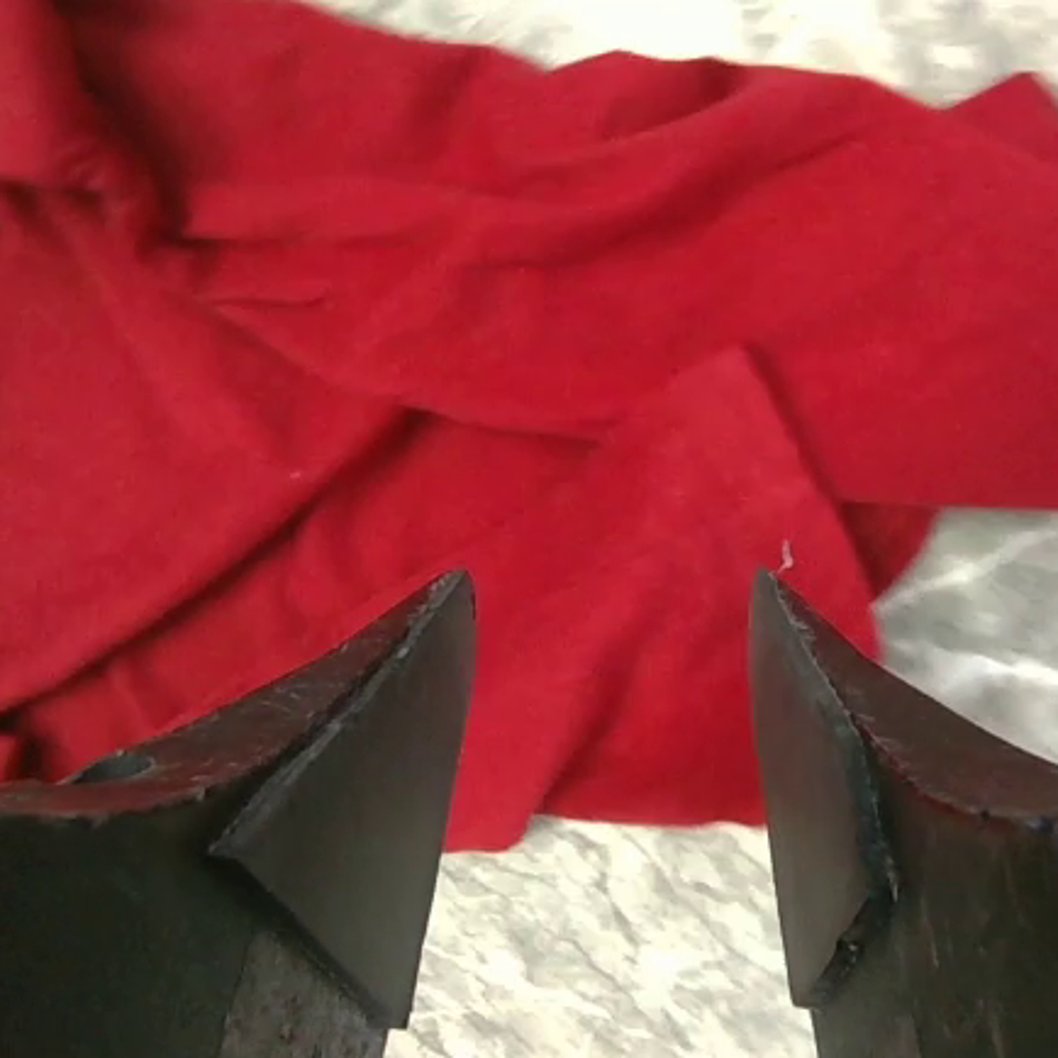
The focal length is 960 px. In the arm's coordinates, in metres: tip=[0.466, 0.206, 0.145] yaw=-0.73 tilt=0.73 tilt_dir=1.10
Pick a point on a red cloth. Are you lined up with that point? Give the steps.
Red cloth: at (262, 313)
Spot straight below the gripper: (706, 489)
Offset right in the image ≈ -0.132 m
Offset up in the image ≈ 0.043 m
Image right, in the arm's axes = (cos(yaw), sin(yaw)) = (cos(-0.73), sin(-0.73)) = (0.745, -0.667)
Image up, in the arm's axes = (-sin(yaw), cos(yaw)) = (0.667, 0.745)
Move = offset right · image right + offset up · image up = -0.132 · (0.745, -0.667) + 0.043 · (0.667, 0.745) = (-0.070, 0.120) m
New position = tip + move = (0.466, 0.206) + (-0.070, 0.120) = (0.396, 0.326) m
Distance to move = √((-0.070)² + 0.120²) = 0.139 m
Lined up (within 0.02 m)? 0.139 ≥ 0.02, so no
